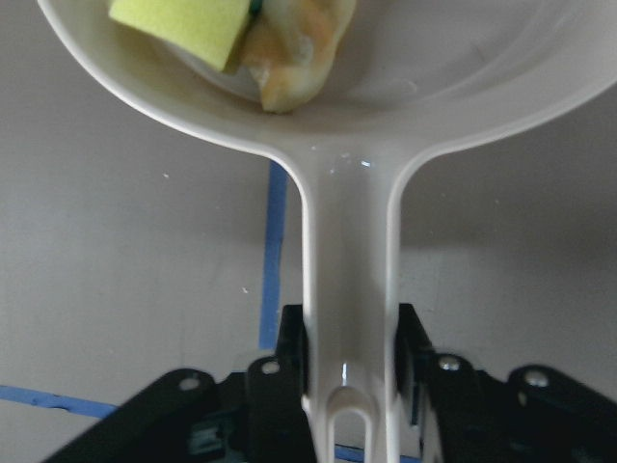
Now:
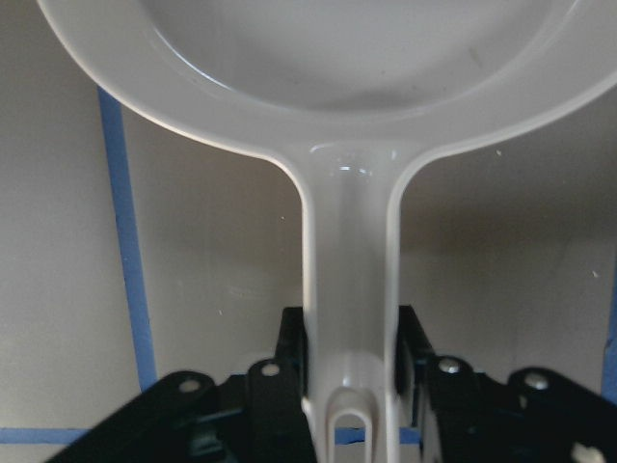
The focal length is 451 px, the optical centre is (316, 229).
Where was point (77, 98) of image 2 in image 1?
out of view
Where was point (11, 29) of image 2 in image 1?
out of view
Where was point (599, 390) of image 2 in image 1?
hidden
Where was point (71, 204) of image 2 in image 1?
out of view
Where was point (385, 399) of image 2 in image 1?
moved
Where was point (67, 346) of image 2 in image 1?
out of view
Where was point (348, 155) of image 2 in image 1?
moved
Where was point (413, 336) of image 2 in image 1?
on the gripper
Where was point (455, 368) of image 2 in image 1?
on the gripper
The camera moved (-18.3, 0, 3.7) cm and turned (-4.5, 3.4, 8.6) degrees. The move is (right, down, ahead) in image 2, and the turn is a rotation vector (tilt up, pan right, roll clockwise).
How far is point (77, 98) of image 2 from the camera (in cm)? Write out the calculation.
Same point in image 1: out of view, so can't triangulate
Estimated depth ≈ 20.6 cm
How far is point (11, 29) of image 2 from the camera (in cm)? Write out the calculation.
Same point in image 1: out of view, so can't triangulate
Estimated depth ≈ 20.0 cm
